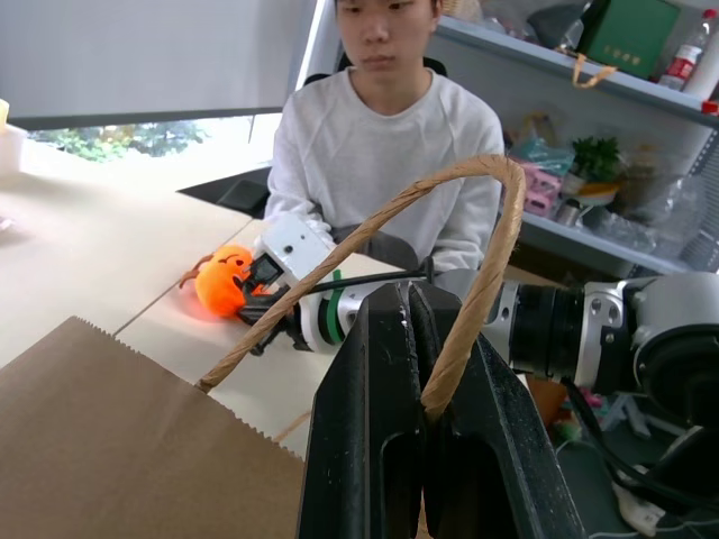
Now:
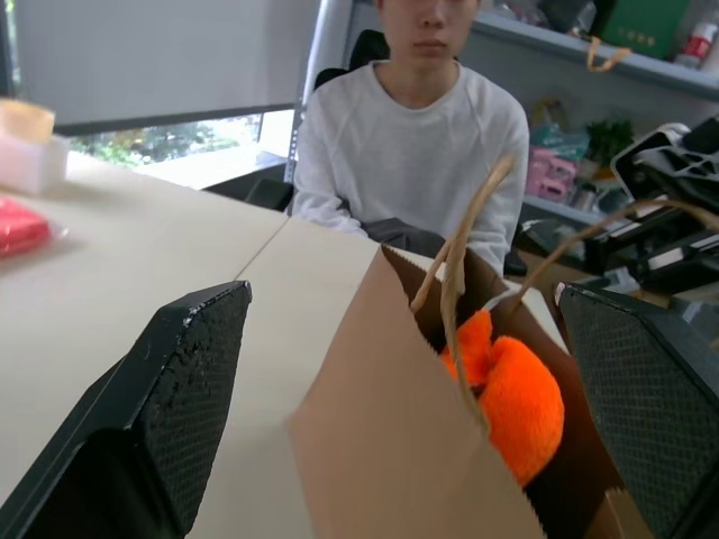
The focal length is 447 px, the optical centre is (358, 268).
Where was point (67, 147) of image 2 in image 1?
[25, 138]
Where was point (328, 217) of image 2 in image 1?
[300, 220]
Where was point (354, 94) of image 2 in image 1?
[328, 100]
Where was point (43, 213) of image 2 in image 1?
out of view
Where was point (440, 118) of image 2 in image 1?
[413, 125]
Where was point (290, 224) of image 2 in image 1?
[252, 226]
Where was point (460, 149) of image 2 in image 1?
[432, 158]
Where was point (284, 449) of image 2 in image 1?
hidden
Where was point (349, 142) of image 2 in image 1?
[324, 146]
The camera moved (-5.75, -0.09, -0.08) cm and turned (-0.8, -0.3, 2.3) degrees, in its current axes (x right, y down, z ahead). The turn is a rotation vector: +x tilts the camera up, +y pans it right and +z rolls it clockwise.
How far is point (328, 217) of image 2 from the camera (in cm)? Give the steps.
Same point in image 1: (300, 220)
Lens distortion: small
Corrected for the turn = (300, 220) rotated by (0.8, 0.3, -2.3) degrees = (300, 216)
Parallax in x = 300 - 328 = -28 px
Pixels from centre = 300 - 358 = -58 px
Depth = (focal length * move right - pixels from centre * move ahead) / parallax = (447 * (-5.75) - (-58) * (-0.08)) / (-28) = (-2570.25 - 4.64) / (-28) = -2574.89 / (-28) = 92.0 cm
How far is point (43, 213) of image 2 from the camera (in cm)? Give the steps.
Same point in image 1: out of view, so can't triangulate
Estimated depth ≈ 49.4 cm
